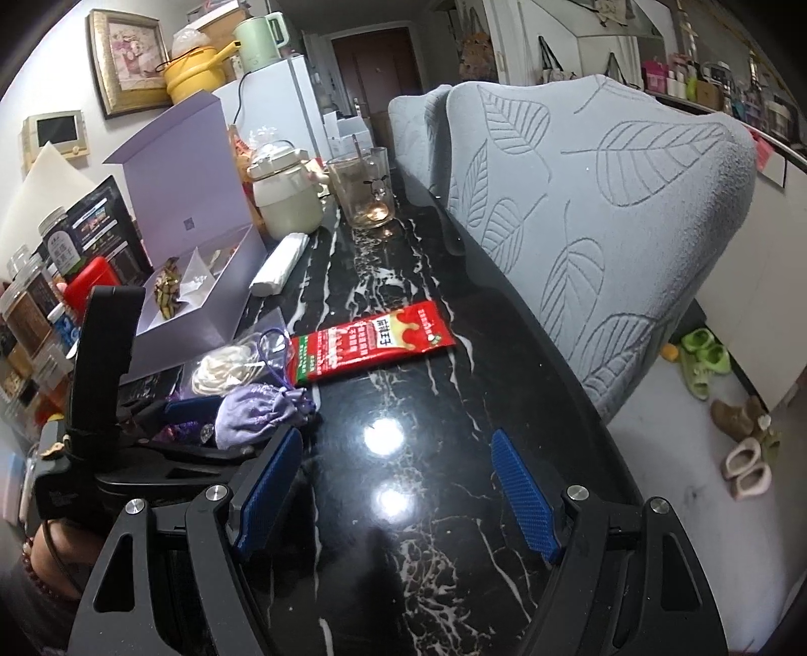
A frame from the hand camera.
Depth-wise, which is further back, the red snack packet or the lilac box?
lilac box
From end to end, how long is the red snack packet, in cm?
13
